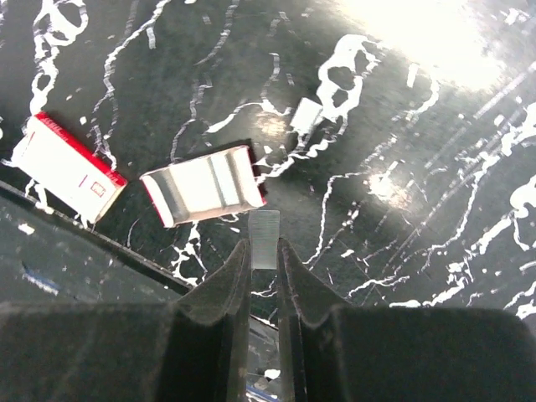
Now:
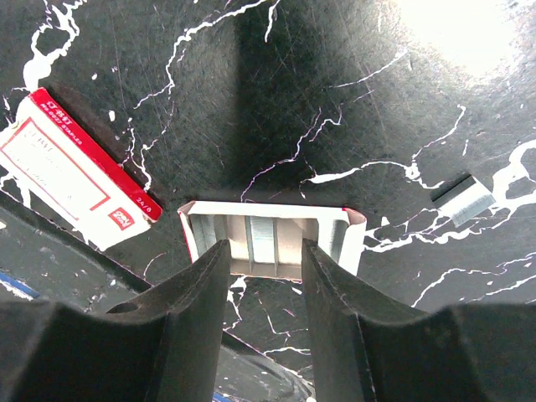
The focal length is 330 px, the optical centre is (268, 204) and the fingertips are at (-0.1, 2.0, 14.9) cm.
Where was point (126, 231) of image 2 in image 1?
[102, 197]
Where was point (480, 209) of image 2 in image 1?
[323, 121]
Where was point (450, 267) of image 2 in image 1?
[330, 176]
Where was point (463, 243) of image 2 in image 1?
[328, 152]
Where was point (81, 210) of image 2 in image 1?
[73, 189]
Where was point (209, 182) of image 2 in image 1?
[149, 152]
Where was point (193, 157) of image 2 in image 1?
[135, 135]
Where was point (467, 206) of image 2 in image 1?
[313, 121]
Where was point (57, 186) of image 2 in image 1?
[57, 175]
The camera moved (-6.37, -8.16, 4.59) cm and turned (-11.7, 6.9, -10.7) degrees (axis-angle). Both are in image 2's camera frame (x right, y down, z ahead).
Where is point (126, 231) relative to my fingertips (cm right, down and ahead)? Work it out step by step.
In image 1: (102, 197)
Lens distortion: small
Without the rotation = (102, 197) rotated by (11.7, -6.9, 10.7) degrees = (53, 87)
Parallax in y = 87 - 231 = -144 px
Pixels from centre = 87 - 204 = -117 px
Depth = (focal length * move down - pixels from centre * move ahead) / parallax = (330 * (-8.16) - (-117) * 4.59) / (-144) = (-2692.8 - (-537.03)) / (-144) = -2155.77 / (-144) = 15.0 cm
Right of the camera = (x - centre x) * depth / focal length = (126 - 268) * 15.0 / 330 = -6.5 cm
Down from the camera = (y - centre y) * depth / focal length = (231 - 204) * 15.0 / 330 = 1.2 cm
Offset = (right, down, depth) - fingertips = (-6.5, 1.2, 15.0) - (-0.1, 2.0, 14.9) = (-6.4, -0.8, 0.1) cm
Is that point where the fingertips would close? no
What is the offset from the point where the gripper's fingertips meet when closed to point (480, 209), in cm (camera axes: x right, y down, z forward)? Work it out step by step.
In image 1: (323, 121)
Lens distortion: small
Without the rotation = (323, 121) rotated by (11.7, -6.9, 10.7) degrees = (307, 56)
Parallax in x = 307 - 480 = -173 px
Pixels from centre = 307 - 268 = 39 px
Depth = (focal length * move right - pixels from centre * move ahead) / parallax = (330 * (-6.37) - 39 * 4.59) / (-173) = (-2102.1 - 179.01) / (-173) = -2281.11 / (-173) = 13.2 cm
Right of the camera = (x - centre x) * depth / focal length = (480 - 268) * 13.2 / 330 = 8.5 cm
Down from the camera = (y - centre y) * depth / focal length = (209 - 204) * 13.2 / 330 = 0.2 cm
Offset = (right, down, depth) - fingertips = (8.5, 0.2, 13.2) - (-0.1, 2.0, 14.9) = (8.6, -1.8, -1.7) cm
Is that point where the fingertips would close? no
